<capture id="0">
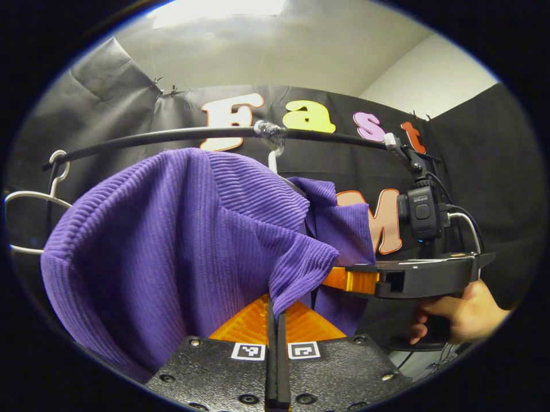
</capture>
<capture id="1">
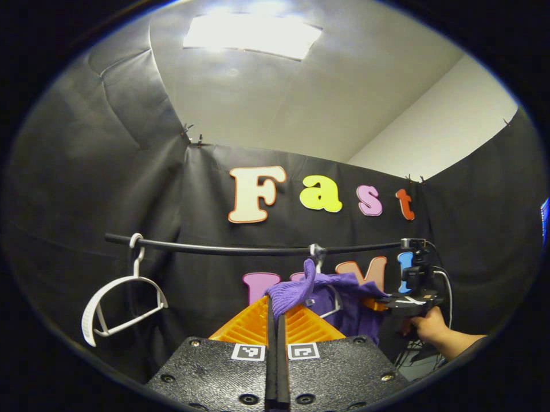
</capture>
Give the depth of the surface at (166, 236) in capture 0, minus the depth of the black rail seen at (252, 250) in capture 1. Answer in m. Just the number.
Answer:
-0.220
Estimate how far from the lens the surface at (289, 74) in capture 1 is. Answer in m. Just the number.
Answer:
1.176
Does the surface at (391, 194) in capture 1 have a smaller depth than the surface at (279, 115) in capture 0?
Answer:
No
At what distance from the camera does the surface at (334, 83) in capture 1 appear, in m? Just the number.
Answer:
1.244
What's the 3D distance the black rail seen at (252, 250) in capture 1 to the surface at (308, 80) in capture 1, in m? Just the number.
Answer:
1.672
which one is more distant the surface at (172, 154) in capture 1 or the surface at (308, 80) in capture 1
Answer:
surface at (308, 80) in capture 1
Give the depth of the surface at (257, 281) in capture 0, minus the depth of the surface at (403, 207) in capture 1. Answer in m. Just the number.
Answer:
-0.872
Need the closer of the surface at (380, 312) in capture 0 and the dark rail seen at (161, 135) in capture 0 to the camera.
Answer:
dark rail seen at (161, 135) in capture 0
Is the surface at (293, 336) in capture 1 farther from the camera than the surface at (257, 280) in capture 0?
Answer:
No
